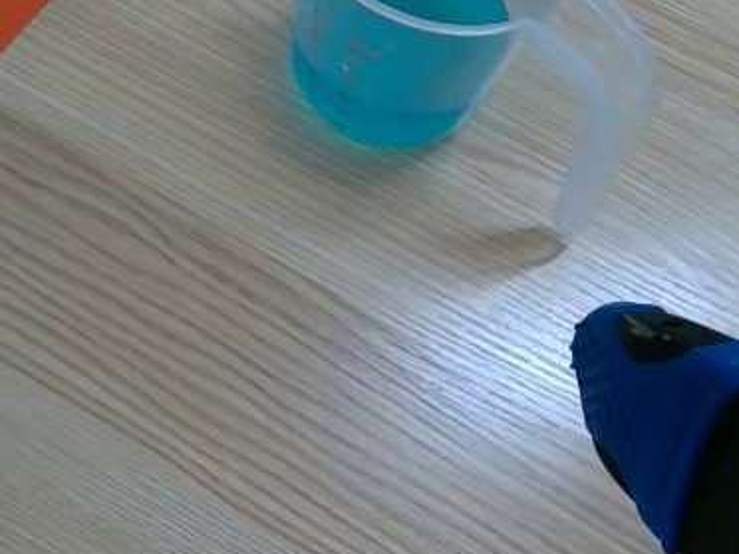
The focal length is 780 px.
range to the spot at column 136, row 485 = 24.2 centimetres
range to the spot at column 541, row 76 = 32.4 centimetres
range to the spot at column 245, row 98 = 29.9 centimetres
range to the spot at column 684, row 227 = 30.9 centimetres
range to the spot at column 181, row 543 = 23.8 centimetres
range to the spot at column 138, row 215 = 27.5 centimetres
